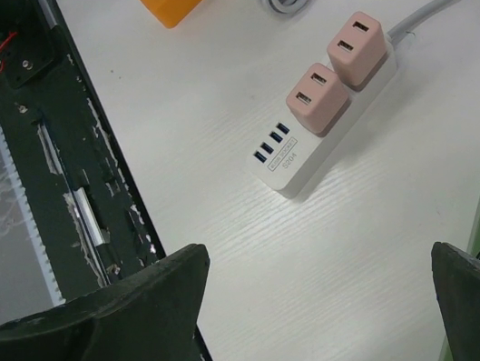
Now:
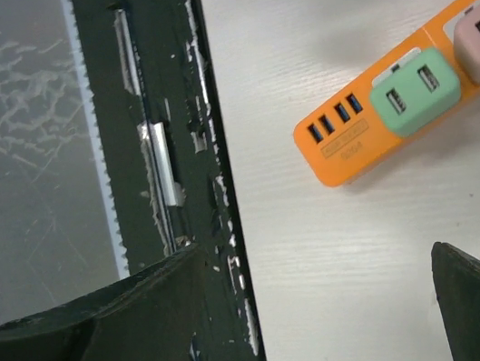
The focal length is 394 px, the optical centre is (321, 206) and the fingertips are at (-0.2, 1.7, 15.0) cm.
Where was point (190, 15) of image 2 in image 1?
[92, 109]
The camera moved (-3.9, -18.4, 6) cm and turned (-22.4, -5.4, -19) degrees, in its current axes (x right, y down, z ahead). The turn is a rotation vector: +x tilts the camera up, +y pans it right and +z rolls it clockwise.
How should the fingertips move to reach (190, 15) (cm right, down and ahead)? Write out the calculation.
Same point in image 1: (92, 109)
Lens distortion: small
Without the rotation = (92, 109) rotated by (22.4, 5.4, 19) degrees = (171, -154)
Disparity in y = -154 - 15 = -169 px
Pixels from centre = -154 - 206 = -360 px
Depth = (focal length * move down - pixels from centre * move ahead) / disparity = (394 * (-18.4) - (-360) * 6) / (-169) = (-7249.6 - (-2160)) / (-169) = -5089.6 / (-169) = 30.1 cm
Right of the camera = (x - centre x) * depth / focal length = (190 - 321) * 30.1 / 394 = -10.0 cm
Down from the camera = (y - centre y) * depth / focal length = (15 - 206) * 30.1 / 394 = -14.6 cm
From the fingertips = (right, down, depth) - fingertips = (-10.0, -14.6, 30.1) - (-0.2, 1.7, 15.0) = (-9.8, -16.3, 15.1) cm
Would closing now pinch that exact spot? no
